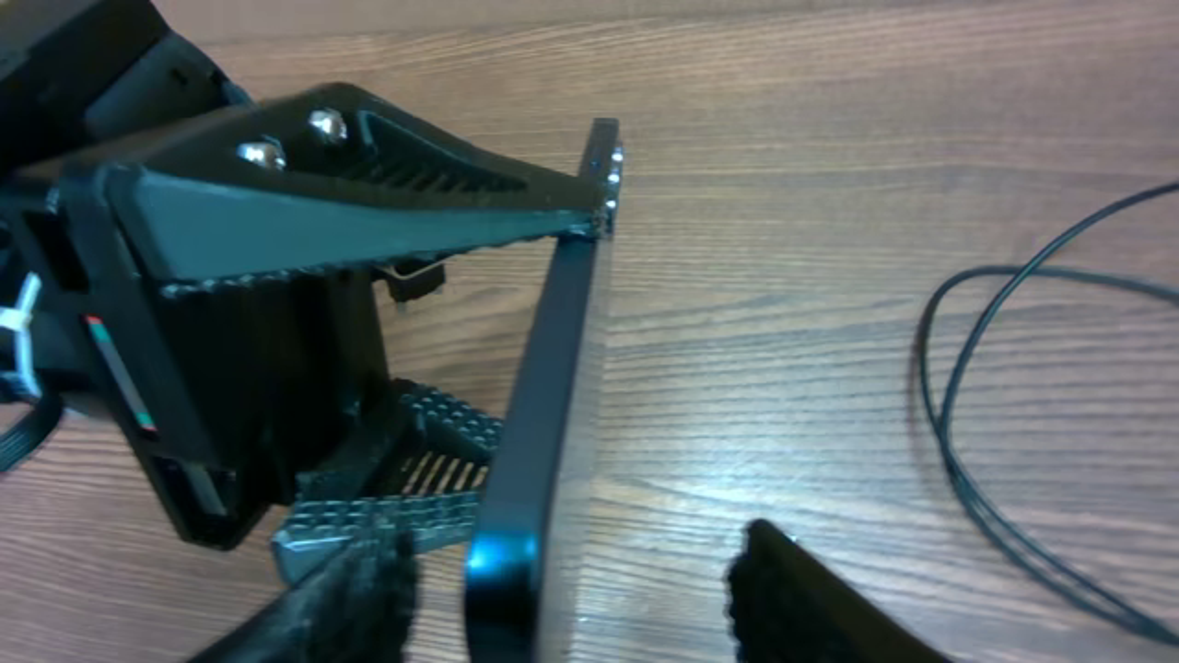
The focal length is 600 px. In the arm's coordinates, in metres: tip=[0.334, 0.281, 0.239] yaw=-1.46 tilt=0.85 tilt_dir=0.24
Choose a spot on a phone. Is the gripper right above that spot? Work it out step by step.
Phone: pixel (544, 369)
Where the gripper would land: (582, 548)
Gap right in the picture ≈ -0.003 m
Gap up in the picture ≈ 0.021 m
Picture right, in the arm's axes = (cos(yaw), sin(yaw)) = (cos(-1.46), sin(-1.46)) = (0.111, -0.994)
Picture up, in the arm's axes = (-sin(yaw), cos(yaw)) = (0.994, 0.111)
Move = gap right · picture right + gap up · picture up = -0.003 · (0.111, -0.994) + 0.021 · (0.994, 0.111) = (0.021, 0.005) m
Target = tip + move = (0.334, 0.281) + (0.021, 0.005) = (0.355, 0.286) m
Distance to move = √(0.021² + 0.005²) = 0.022 m
Lined up (within 0.02 m)? 0.022 ≥ 0.02, so no
